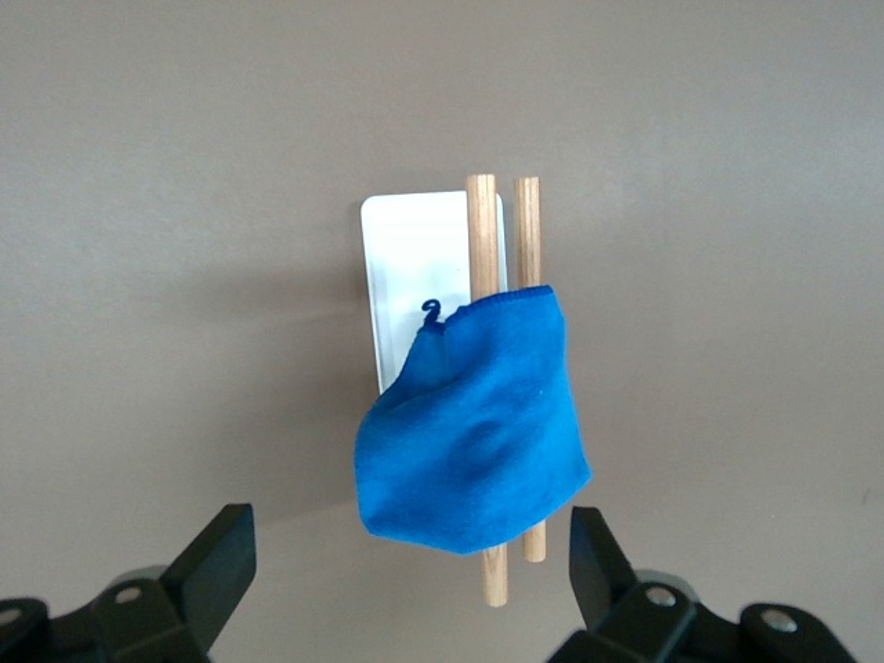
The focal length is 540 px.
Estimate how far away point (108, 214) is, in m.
0.328
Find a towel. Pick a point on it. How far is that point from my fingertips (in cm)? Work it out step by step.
Where the fingertips would meet: pixel (412, 539), depth ≈ 16.4 cm
Towel: pixel (471, 448), depth ≈ 27.8 cm
Ahead = object depth - fingertip depth = 27.8 - 16.4 = 11.4 cm
Right of the fingertips ≈ 2.3 cm
Down from the fingertips ≈ -0.5 cm
Distance = √(ahead² + right² + down²) = √(11.4² + 2.3² + (-0.5)²) = 11.6 cm
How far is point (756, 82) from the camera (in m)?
0.478
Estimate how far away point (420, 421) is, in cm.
27.5
